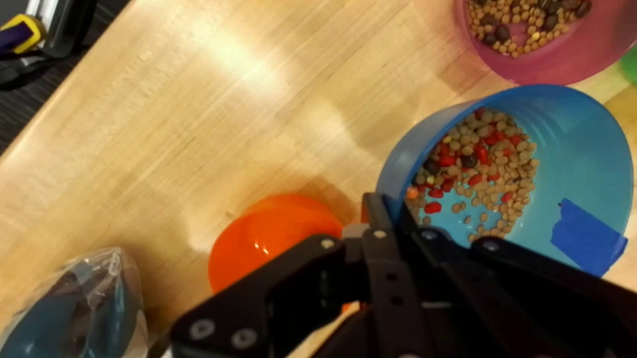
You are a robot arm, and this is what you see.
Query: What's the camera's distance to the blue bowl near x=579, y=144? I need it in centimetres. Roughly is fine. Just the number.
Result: 17
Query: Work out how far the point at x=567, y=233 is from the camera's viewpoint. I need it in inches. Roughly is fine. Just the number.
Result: 7
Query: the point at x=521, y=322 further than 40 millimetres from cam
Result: Yes
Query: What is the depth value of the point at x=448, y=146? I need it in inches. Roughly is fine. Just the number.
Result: 8
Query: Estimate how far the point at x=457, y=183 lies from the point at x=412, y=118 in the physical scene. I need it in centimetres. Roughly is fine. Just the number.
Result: 10
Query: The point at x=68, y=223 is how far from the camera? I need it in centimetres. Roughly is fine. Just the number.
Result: 32
